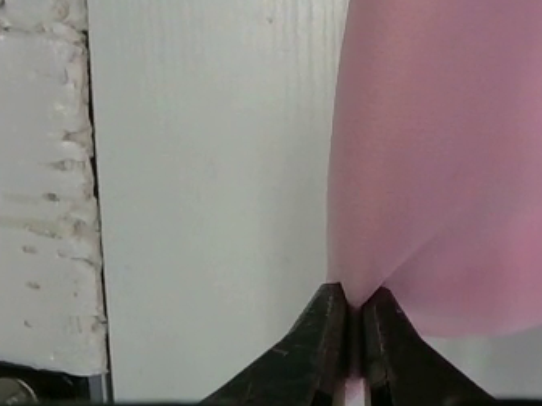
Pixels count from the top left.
I wonder if the point at [481, 376] is further away from the camera than the point at [62, 327].
nope
Tell me which of the point at [526, 52] and the point at [257, 161] sits nearer to the lens.
point at [526, 52]
distance camera the point at [25, 18]
In centimetres, please. Round it. Leave out the unit.
28
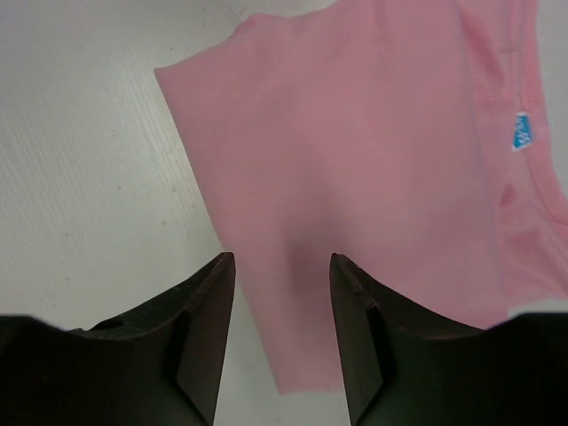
I wonder if the point at [139, 180] is further away from the camera than the point at [386, 138].
yep
Tell me which of the point at [278, 76] and the point at [295, 367] sits nearer to the lens.
point at [278, 76]
distance camera the point at [220, 316]
In centimetres, please. Round it. Leave out the unit.
12
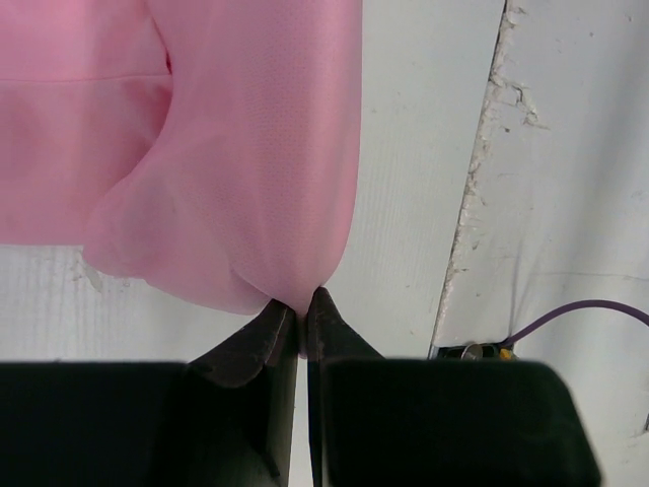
I wonder if the point at [112, 205] is further away from the camera than the point at [384, 377].
yep
Tell me which of the point at [457, 184] and the point at [578, 180] sits nearer to the lens.
point at [457, 184]
distance camera the point at [383, 99]
In centimetres, please. Round it. Leave out the unit.
30
